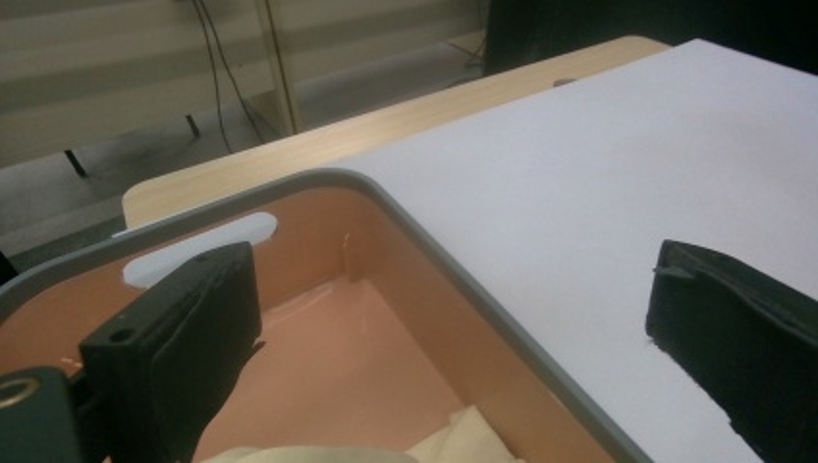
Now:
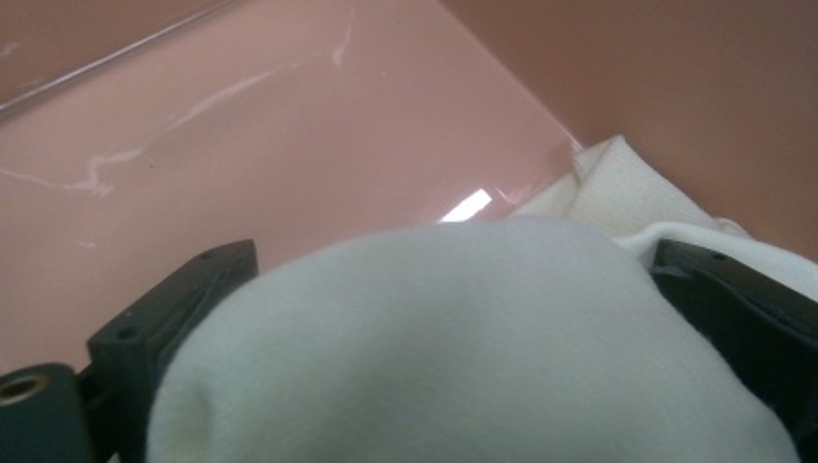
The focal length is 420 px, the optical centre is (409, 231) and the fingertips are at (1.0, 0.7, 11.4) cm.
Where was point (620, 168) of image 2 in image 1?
[471, 423]
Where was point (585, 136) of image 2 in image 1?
[466, 404]
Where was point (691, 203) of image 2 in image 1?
[504, 448]
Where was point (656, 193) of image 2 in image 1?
[486, 440]
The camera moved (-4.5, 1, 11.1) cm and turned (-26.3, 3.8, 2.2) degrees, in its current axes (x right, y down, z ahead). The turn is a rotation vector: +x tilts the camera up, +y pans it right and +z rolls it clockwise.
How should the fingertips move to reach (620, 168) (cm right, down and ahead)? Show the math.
Same point in image 1: (471, 423)
Lens distortion: small
Without the rotation = (471, 423) rotated by (26.3, -3.8, -2.2) degrees = (441, 216)
Shift in x = 441 - 620 = -179 px
Pixels from centre = 441 - 409 = 32 px
Depth = (focal length × move right - pixels from centre × move ahead) / shift = (420 × (-4.5) - 32 × 11.1) / (-179) = (-1890 - 355.2) / (-179) = -2245.2 / (-179) = 12.5 cm
Right of the camera = (x - centre x) × depth / focal length = (620 - 409) × 12.5 / 420 = 6.3 cm
Down from the camera = (y - centre y) × depth / focal length = (168 - 231) × 12.5 / 420 = -1.9 cm
Offset = (right, down, depth) - fingertips = (6.3, -1.9, 12.5) - (1.0, 0.7, 11.4) = (5.3, -2.6, 1.1) cm
Would the fingertips close on that exact spot? no
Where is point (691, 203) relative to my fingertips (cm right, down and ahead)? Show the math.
Same point in image 1: (504, 448)
Lens distortion: small
Without the rotation = (504, 448) rotated by (26.3, -3.8, -2.2) degrees = (470, 235)
Shift in x = 470 - 691 = -221 px
Pixels from centre = 470 - 409 = 61 px
Depth = (focal length × move right - pixels from centre × move ahead) / shift = (420 × (-4.5) - 61 × 11.1) / (-221) = (-1890 - 677.1) / (-221) = -2567.1 / (-221) = 11.6 cm
Right of the camera = (x - centre x) × depth / focal length = (691 - 409) × 11.6 / 420 = 7.8 cm
Down from the camera = (y - centre y) × depth / focal length = (203 - 231) × 11.6 / 420 = -0.8 cm
Offset = (right, down, depth) - fingertips = (7.8, -0.8, 11.6) - (1.0, 0.7, 11.4) = (6.8, -1.5, 0.2) cm
Would the fingertips close on that exact spot? no
